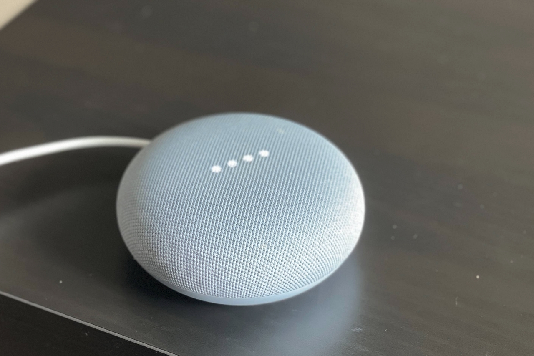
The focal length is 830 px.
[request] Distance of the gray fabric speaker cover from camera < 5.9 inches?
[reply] No.
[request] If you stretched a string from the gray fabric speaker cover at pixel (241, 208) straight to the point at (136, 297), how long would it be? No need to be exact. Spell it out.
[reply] Two inches.
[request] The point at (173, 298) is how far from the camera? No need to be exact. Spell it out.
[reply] Thirteen inches.
